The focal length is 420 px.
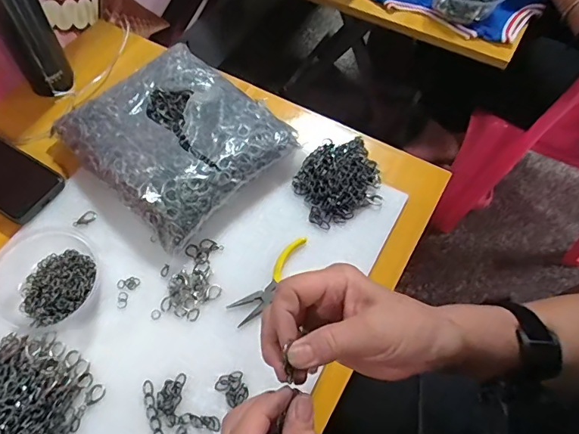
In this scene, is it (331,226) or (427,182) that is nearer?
(331,226)

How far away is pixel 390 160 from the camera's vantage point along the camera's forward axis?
596mm

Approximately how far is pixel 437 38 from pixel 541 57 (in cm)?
26.8

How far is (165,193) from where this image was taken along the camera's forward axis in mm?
460

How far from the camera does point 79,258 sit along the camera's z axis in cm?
45.9

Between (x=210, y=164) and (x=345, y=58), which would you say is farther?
(x=345, y=58)

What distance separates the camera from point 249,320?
0.45 meters

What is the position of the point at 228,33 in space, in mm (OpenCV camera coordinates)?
(-176, -520, 1203)

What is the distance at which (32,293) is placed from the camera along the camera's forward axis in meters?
0.44

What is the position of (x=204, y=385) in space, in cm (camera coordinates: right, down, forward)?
(-8.6, 17.0, 41.9)

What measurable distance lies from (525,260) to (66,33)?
1.07m

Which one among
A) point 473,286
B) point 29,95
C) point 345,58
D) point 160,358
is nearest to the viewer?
point 160,358

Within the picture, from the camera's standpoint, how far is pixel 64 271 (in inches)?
17.75

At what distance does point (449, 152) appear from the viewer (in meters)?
1.08

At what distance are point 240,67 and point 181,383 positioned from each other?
1.07 metres

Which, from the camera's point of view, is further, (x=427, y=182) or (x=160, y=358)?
(x=427, y=182)

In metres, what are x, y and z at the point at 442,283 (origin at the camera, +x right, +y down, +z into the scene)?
(0.351, 0.155, 1.017)

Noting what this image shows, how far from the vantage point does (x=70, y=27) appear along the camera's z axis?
65.3 centimetres

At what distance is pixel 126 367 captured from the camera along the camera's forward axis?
1.371 feet

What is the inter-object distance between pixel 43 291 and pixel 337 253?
33.4 centimetres

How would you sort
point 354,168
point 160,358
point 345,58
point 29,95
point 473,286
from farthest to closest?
point 345,58 > point 473,286 > point 29,95 > point 354,168 > point 160,358

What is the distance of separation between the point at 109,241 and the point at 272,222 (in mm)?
196

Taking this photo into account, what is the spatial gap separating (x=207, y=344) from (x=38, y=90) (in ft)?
1.53
